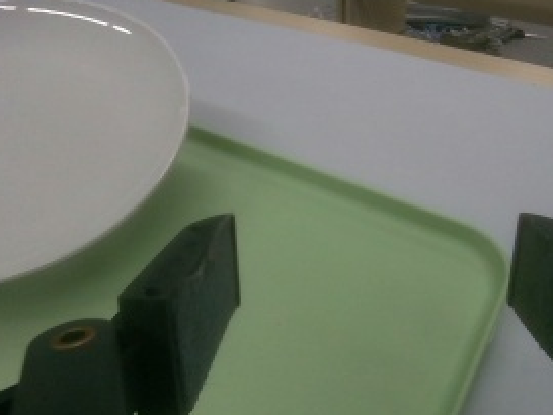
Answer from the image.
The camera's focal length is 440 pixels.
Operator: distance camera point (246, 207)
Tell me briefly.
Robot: I'd say 0.288 m.
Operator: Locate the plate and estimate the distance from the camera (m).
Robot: (19, 122), 0.283 m
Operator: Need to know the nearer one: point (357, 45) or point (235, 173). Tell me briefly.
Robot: Point (235, 173), by the look of it.
